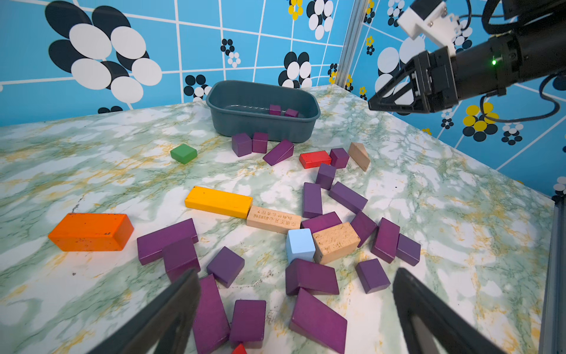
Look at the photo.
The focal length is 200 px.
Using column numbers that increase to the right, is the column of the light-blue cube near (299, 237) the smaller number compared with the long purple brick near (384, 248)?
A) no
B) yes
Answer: B
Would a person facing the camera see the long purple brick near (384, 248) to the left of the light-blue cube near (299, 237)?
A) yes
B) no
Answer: A
